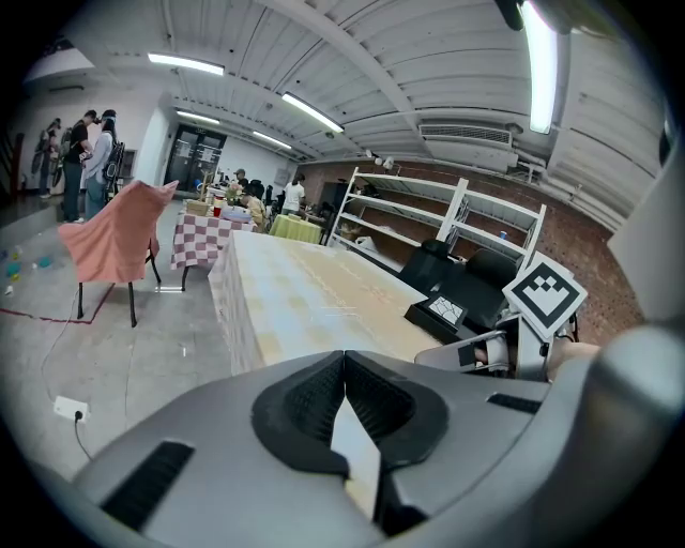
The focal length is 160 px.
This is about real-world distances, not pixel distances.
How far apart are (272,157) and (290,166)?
0.698m

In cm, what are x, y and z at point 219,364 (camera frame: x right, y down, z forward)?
(-69.4, 52.1, 71.9)

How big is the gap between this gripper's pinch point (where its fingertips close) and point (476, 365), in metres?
0.132

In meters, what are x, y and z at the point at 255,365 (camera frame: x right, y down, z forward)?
(-0.104, 0.111, 0.165)

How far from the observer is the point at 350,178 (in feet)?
12.046

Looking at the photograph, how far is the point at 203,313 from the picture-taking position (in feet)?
3.184

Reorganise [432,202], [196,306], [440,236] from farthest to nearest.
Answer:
[432,202] > [440,236] > [196,306]

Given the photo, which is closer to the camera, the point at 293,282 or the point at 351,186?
the point at 293,282

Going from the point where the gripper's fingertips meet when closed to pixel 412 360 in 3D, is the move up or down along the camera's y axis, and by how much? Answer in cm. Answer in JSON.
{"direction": "down", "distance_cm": 8.0}

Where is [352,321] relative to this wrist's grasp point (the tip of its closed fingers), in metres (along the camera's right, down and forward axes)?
(0.010, 0.028, 0.154)

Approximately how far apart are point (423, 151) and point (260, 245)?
3.516 metres

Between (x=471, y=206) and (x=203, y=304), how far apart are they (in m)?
3.213

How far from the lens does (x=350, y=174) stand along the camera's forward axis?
12.072 feet

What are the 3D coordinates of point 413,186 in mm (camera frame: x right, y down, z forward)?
(1094, -1323, 2188)

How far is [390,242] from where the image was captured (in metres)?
2.775

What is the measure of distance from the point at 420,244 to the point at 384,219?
122.5cm

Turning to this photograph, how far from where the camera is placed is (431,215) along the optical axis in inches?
72.16

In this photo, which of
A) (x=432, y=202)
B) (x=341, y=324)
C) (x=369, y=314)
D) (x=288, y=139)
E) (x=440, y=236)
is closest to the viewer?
(x=341, y=324)

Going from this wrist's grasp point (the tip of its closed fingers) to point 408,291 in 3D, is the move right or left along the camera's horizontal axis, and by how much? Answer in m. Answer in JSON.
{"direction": "right", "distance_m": 0.228}

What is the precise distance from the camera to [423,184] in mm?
1941

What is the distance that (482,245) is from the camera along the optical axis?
1808mm

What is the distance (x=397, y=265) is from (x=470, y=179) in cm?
182.8

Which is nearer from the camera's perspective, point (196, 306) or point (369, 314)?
point (369, 314)

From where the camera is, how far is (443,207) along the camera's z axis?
7.248 feet

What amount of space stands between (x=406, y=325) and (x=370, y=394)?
0.882 feet

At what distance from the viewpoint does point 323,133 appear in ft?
10.460

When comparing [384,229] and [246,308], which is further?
[384,229]
